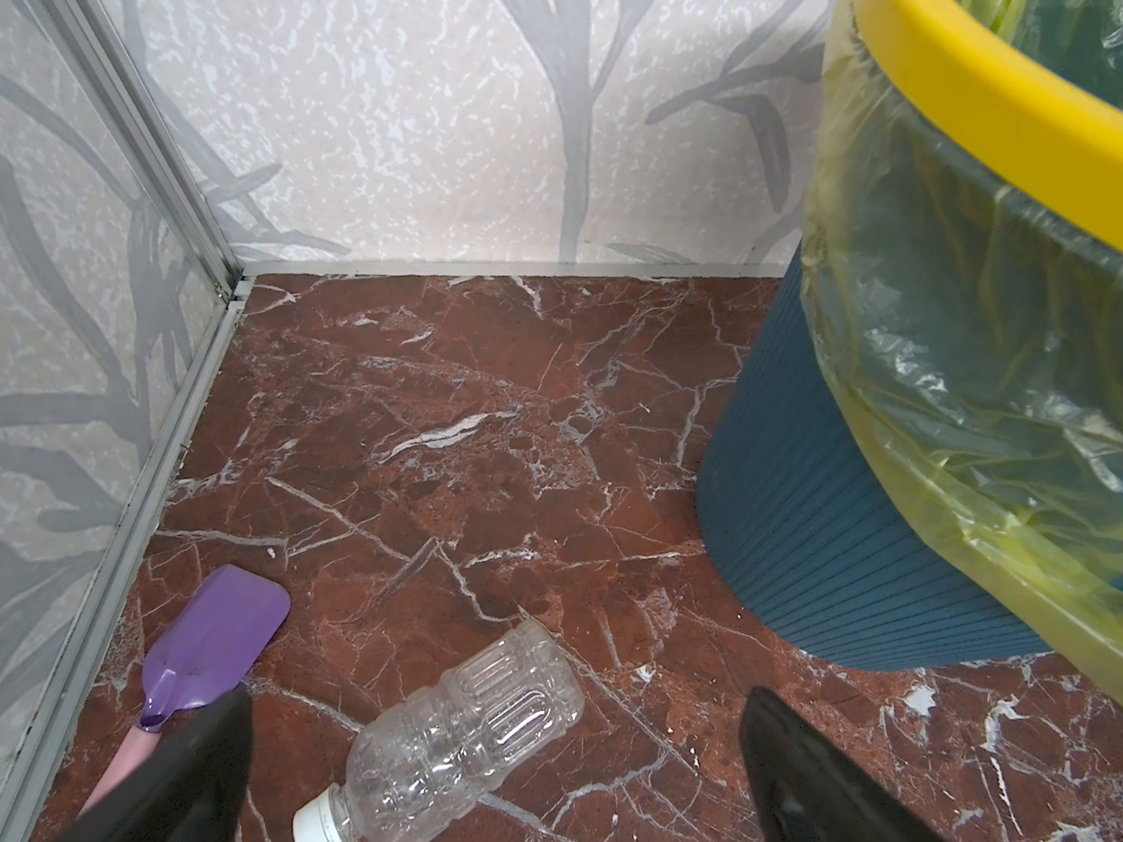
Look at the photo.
What's the minimum gripper opening that fits around the purple scoop at pixel <201, 658>? Answer in centimeters. -> 5.9 cm
